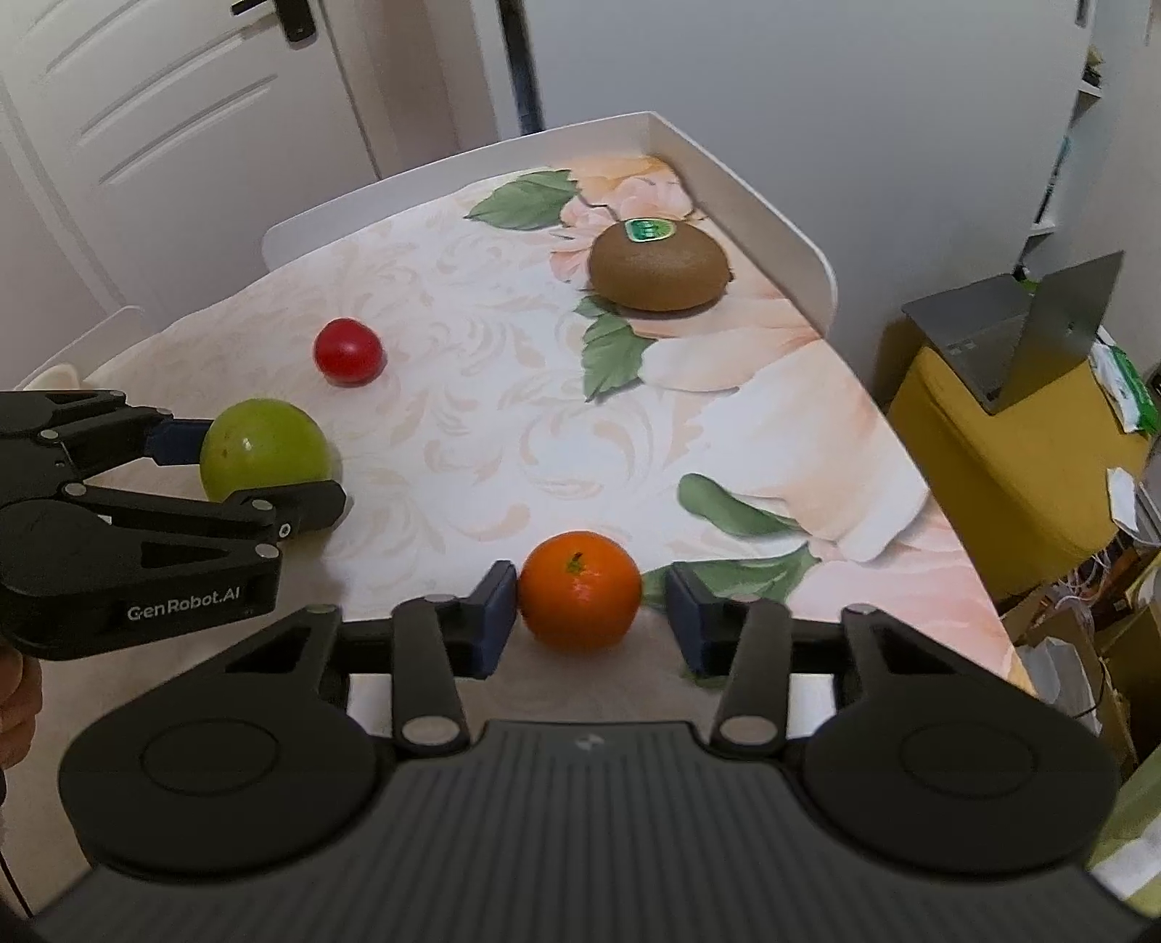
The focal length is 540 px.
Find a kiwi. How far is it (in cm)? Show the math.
Position in the image: (643, 263)
Edges: (589, 266), (728, 266)
Size in pixels = 728 - 589 = 139 px
Physical size ≈ 6.2 cm
Depth = focal length * physical size / size in pixels = 540 * 6.2 / 139 = 24.1 cm
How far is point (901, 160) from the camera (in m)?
0.484
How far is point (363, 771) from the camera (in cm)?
4.7
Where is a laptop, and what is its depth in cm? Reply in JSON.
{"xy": [1022, 348], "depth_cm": 46.8}
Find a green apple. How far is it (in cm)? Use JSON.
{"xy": [263, 443], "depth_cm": 16.7}
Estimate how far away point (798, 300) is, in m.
0.230
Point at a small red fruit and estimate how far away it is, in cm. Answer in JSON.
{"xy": [348, 352], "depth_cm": 22.7}
